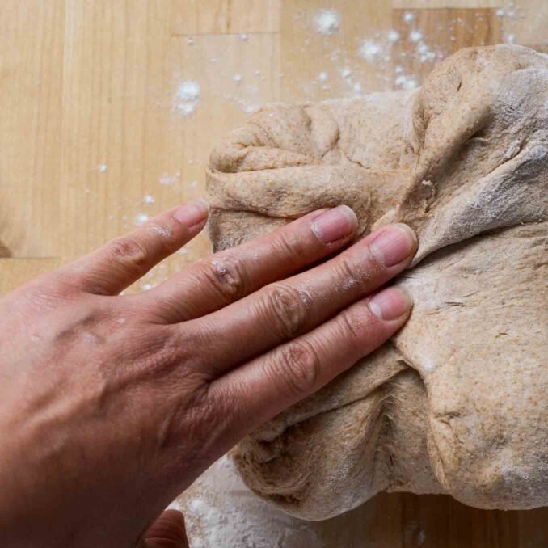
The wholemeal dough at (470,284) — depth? 38.6 centimeters.
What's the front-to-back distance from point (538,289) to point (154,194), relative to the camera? 10.2 centimeters.
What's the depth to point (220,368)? 37.6 centimeters.
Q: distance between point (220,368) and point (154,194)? 13.4 centimeters.
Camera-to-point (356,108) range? 43.2 centimeters.
